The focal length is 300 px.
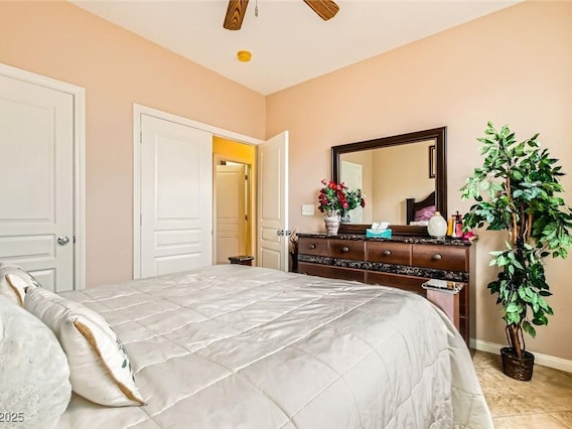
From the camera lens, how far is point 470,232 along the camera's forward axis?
7.81 ft

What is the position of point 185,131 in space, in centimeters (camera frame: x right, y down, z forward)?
(-108, -90, 323)

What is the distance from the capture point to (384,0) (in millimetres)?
2330

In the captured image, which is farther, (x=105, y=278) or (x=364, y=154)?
(x=364, y=154)

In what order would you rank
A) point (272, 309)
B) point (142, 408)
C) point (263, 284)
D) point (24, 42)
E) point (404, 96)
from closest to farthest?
1. point (142, 408)
2. point (272, 309)
3. point (263, 284)
4. point (24, 42)
5. point (404, 96)

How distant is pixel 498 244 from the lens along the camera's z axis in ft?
7.88

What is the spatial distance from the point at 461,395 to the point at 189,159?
3.04 m

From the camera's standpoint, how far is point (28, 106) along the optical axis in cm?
222

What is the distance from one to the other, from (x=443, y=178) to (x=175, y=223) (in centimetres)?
267

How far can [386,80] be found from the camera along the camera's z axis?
10.0ft

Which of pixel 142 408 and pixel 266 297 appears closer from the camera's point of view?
pixel 142 408

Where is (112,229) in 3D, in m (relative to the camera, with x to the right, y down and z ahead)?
(-1.54, 0.13, 2.65)

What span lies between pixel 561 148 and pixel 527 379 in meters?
1.67

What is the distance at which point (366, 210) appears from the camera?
3.15 meters

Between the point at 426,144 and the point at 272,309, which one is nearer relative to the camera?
the point at 272,309

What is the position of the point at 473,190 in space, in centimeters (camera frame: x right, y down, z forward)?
(131, -17, 205)

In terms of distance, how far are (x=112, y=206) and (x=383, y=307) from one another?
8.08ft

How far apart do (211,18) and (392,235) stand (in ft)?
8.40

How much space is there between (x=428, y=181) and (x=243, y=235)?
13.2ft

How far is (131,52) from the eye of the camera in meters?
2.78

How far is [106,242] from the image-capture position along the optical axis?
2615 mm

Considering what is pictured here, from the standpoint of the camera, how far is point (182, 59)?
3.18 metres

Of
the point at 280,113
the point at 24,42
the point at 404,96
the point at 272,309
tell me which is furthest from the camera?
the point at 280,113
